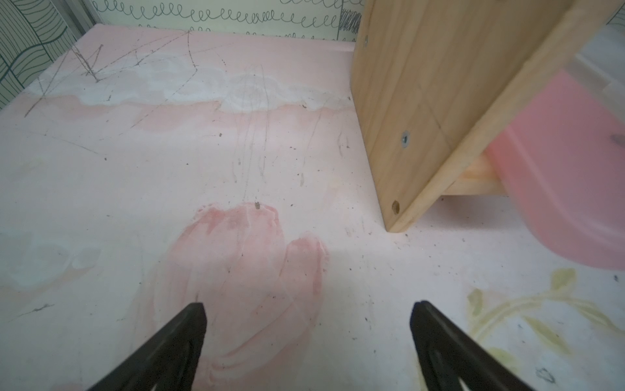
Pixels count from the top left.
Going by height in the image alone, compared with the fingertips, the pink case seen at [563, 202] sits higher.
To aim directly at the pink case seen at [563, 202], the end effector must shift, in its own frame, up.
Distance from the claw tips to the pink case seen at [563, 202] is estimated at 4.7 inches.
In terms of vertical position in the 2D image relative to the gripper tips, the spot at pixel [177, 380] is further down.
